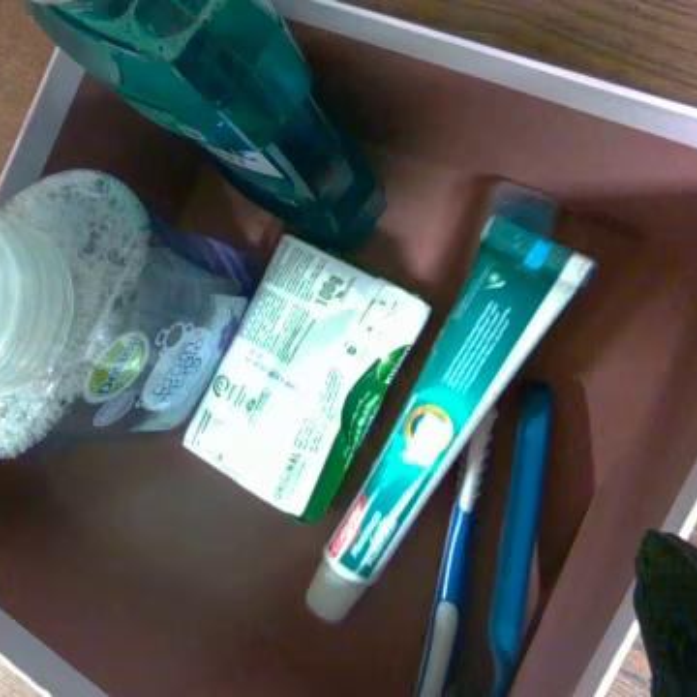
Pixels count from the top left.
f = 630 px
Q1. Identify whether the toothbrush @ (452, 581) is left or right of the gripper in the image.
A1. Right

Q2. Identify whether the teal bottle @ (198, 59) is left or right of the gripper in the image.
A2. Left

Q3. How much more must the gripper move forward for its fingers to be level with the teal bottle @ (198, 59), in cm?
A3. Around 5.7 cm

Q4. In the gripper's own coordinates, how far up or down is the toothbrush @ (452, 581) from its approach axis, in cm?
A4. Down 9.0 cm

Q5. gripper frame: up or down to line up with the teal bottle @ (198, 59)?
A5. Up

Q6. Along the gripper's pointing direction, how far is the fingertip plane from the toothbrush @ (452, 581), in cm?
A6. Around 8.9 cm

